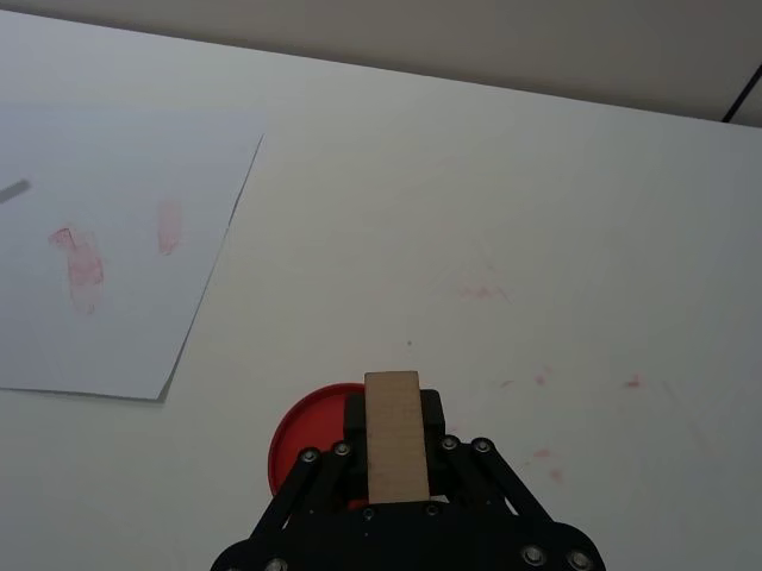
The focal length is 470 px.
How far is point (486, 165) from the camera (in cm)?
29.3
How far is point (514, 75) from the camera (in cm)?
33.7
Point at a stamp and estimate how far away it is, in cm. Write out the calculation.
Pixel: (395, 435)
Edge pixels: (367, 437), (424, 435)
Size in the image = √((424 − 367)² + (437 − 435)²) = 57 px
Real size ≈ 1.7 cm
Distance = focal length × real size ÷ size in the image = 470 × 1.7 ÷ 57 = 14.0 cm
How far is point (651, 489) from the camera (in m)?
0.203
